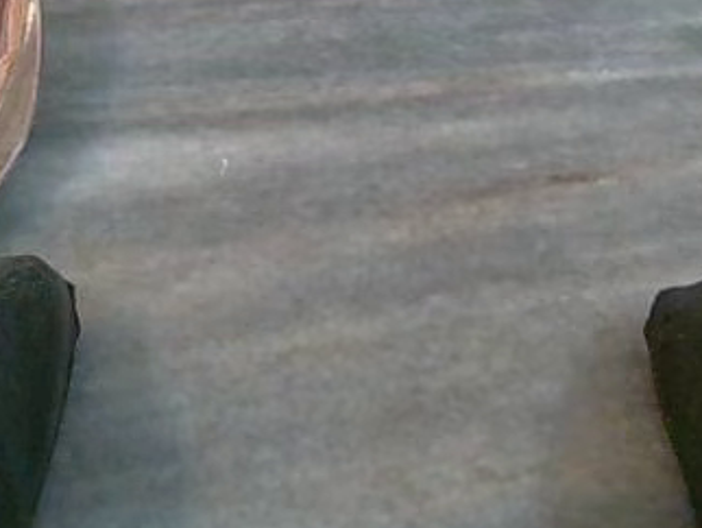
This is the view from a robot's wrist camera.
Input: The spot at (687,406) or the spot at (511,232): which one is farther away from the camera?
Output: spot at (511,232)
Input: Please report the distance between the lens and the spot at (622,328). (in inches) Number only.
Output: 4.2
Input: Next: the spot at (184,210) or the spot at (120,450), which is closer to the camera?
Output: spot at (120,450)
Input: Could you work out the distance between the spot at (149,306) and the spot at (511,232) in inches? Number only.
Output: 1.8
Input: Compute the depth of the spot at (358,343) in camera coordinates. (in inches) Number only.
Output: 4.1
Input: What's the distance between the spot at (358,343) and the spot at (120,450) in inches? Number only.
Output: 1.2
Input: So how far away from us is the spot at (149,306) in this picture in inches? Number only.
Output: 4.1
Input: How far is the spot at (622,328) to the spot at (184,210) in inches? Number only.
Output: 2.2
